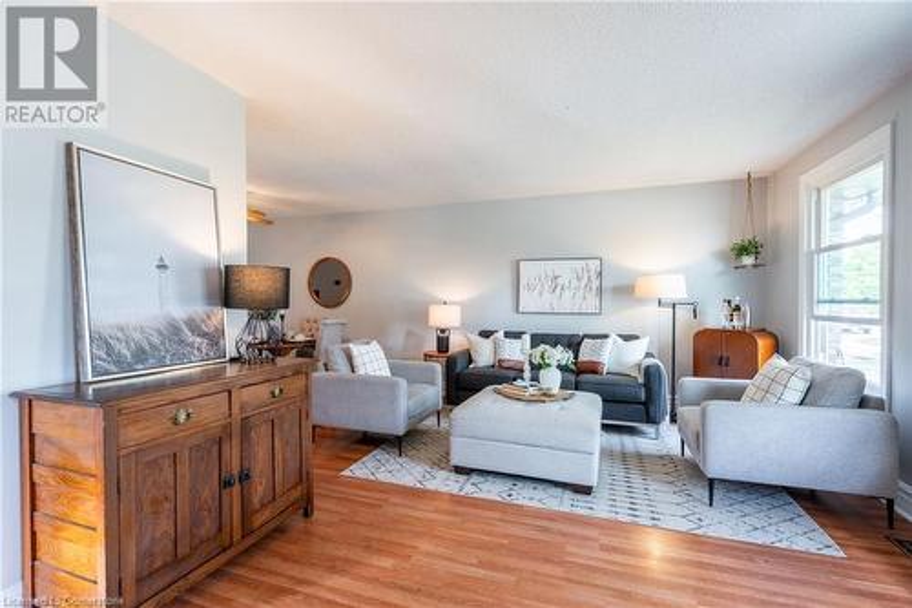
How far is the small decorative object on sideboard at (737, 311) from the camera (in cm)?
411.3
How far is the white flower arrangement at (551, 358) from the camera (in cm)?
319.3
